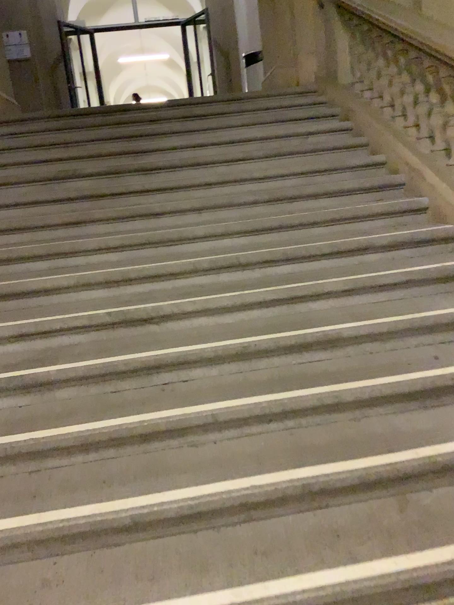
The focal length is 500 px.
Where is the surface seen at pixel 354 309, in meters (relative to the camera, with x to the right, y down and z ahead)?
(0.65, 0.07, 2.54)

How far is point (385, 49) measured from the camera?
3.88 meters

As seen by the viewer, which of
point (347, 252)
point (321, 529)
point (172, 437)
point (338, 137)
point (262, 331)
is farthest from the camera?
point (338, 137)

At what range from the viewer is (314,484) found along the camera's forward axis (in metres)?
1.75

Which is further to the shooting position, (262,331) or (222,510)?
(262,331)

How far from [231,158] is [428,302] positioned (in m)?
2.11

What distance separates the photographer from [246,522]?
5.85 feet

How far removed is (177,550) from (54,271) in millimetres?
1788

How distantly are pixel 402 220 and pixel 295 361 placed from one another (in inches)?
55.5

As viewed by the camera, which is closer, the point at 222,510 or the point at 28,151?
the point at 222,510

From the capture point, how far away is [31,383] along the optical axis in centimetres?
225

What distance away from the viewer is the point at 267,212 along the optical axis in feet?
11.1

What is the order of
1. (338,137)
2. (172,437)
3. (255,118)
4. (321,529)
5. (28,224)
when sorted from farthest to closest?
(255,118) > (338,137) > (28,224) > (172,437) > (321,529)

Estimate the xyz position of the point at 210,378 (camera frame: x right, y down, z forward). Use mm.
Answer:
(-69, 369, 2254)

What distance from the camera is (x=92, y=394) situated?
219cm

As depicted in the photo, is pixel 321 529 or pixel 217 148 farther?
pixel 217 148

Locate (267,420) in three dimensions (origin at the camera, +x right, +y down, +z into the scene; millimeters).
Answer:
(169, 513, 2068)

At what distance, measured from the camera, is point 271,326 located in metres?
2.50

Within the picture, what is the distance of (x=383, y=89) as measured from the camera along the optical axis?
13.1ft

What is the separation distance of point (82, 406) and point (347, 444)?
43.3 inches

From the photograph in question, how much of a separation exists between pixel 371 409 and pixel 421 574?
0.70m

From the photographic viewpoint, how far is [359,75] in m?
4.48

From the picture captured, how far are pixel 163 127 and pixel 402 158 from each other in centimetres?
219
